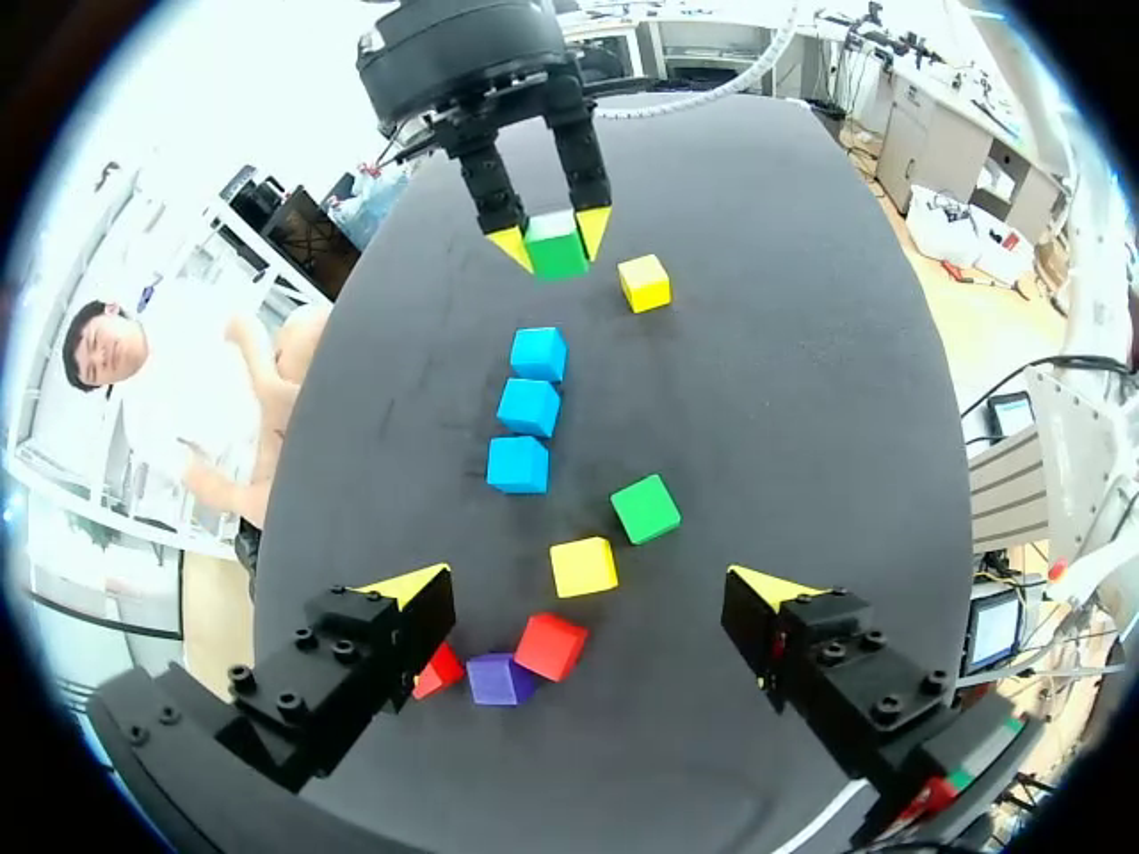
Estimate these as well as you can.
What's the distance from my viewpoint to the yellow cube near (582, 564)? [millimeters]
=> 197 millimeters or so.
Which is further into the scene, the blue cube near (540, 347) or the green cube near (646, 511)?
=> The blue cube, by depth.
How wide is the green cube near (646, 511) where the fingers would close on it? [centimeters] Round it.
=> My estimate is 3 centimeters.
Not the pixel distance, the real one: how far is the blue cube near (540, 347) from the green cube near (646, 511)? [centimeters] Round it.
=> About 13 centimeters.
